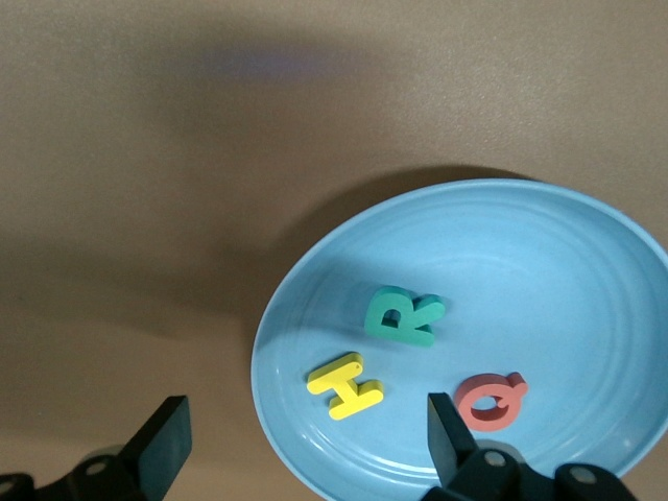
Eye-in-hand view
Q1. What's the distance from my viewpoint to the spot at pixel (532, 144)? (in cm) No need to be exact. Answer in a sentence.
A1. The camera is 17 cm from the spot at pixel (532, 144).

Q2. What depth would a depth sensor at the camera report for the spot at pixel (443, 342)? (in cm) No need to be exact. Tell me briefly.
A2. About 20 cm.

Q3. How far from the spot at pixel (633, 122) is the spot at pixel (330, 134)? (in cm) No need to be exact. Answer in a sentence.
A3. That's roughly 12 cm.

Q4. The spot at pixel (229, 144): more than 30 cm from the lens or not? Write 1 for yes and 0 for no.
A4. 0

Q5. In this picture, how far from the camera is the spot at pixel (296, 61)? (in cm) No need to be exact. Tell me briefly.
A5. 16 cm from the camera.

